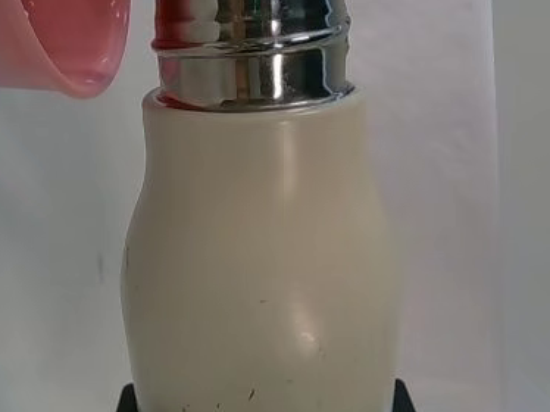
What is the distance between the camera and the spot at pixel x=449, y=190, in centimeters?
Roughly 56.8 cm

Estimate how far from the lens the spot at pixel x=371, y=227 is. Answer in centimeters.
Roughly 12.3 cm

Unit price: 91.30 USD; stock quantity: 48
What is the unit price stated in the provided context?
91.30 USD

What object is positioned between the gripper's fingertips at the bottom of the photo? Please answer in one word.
Bottle

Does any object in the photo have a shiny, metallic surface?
Yes, one does.

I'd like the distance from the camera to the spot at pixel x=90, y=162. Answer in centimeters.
Roughly 33.9 cm

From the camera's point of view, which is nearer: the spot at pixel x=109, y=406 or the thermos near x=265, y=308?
The thermos near x=265, y=308

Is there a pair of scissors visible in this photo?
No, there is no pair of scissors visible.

